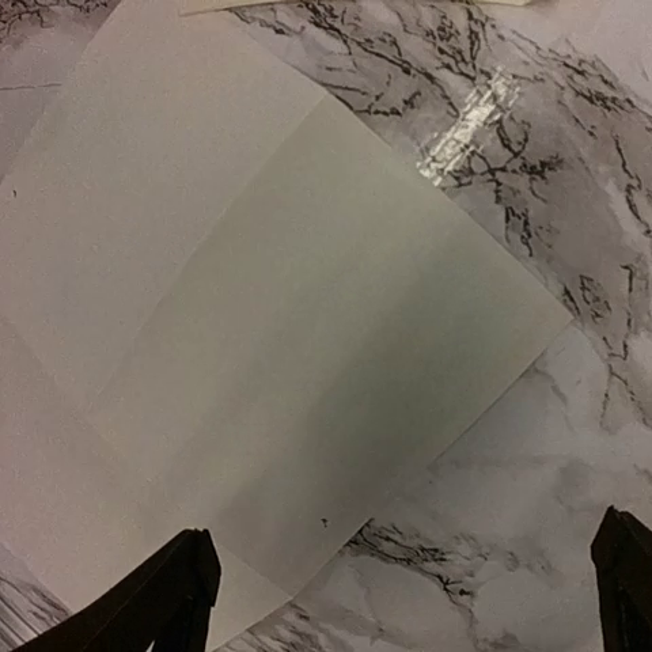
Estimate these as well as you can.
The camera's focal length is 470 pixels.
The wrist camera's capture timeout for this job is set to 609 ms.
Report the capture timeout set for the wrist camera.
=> The capture timeout is 609 ms.
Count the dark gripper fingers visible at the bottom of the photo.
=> There are two dark gripper fingers visible.
Compute the depth of the spot at (x=239, y=313) in camera coordinates. Give it in inches. No need to be exact. Answer in a sentence.
=> Seen from the camera, the spot at (x=239, y=313) lies at a depth of 5 inches.
Say whether I should move up or down, in my camera's view, to point at the spot at (x=239, y=313). Answer in a sentence.
=> To face the spot at (x=239, y=313) head-on, the arm should shift in its camera frame up.
Side offset from my fingertips to the spot at (x=239, y=313)? Give it in inches. No need to be exact. Answer in a sentence.
=> Lining my fingers up with the spot at (x=239, y=313) takes a sideways move of 2 inches to the left.
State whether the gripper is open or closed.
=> The gripper is open.
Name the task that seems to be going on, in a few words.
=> Folding or unfolding paper
